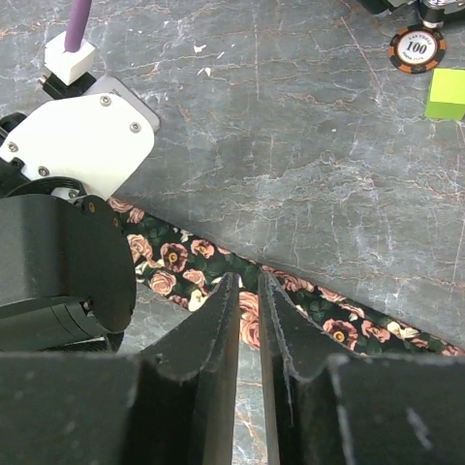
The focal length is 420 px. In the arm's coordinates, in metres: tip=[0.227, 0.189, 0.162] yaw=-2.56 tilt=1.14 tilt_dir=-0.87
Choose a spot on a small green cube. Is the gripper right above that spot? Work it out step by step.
Small green cube: pixel (452, 81)
Where the gripper would land: (306, 307)
Offset right in the picture: about 0.105 m
Offset up in the picture: about 0.144 m
Picture right, in the arm's axes = (cos(yaw), sin(yaw)) = (cos(-2.56), sin(-2.56)) = (-0.836, -0.549)
Picture up, in the arm's axes = (-sin(yaw), cos(yaw)) = (0.549, -0.836)
Move = offset right * picture right + offset up * picture up = 0.105 * (-0.836, -0.549) + 0.144 * (0.549, -0.836) = (-0.009, -0.178) m
Target = tip + move = (0.227, 0.189) + (-0.009, -0.178) = (0.218, 0.011) m
Length of the move = sqrt((-0.009)^2 + (-0.178)^2) = 0.178 m
Lined up (within 0.02 m)? 0.178 >= 0.02, so no
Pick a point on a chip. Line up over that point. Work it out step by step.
Chip: pixel (418, 43)
Where the gripper would land: (306, 307)
Offset right in the picture: about 0.090 m
Offset up in the picture: about 0.192 m
Picture right, in the arm's axes = (cos(yaw), sin(yaw)) = (cos(-2.56), sin(-2.56)) = (-0.836, -0.549)
Picture up, in the arm's axes = (-sin(yaw), cos(yaw)) = (0.549, -0.836)
Move = offset right * picture right + offset up * picture up = 0.090 * (-0.836, -0.549) + 0.192 * (0.549, -0.836) = (0.030, -0.210) m
Target = tip + move = (0.227, 0.189) + (0.030, -0.210) = (0.257, -0.021) m
Length of the move = sqrt(0.030^2 + (-0.210)^2) = 0.212 m
Lined up already (within 0.02 m)? 0.212 >= 0.02, so no
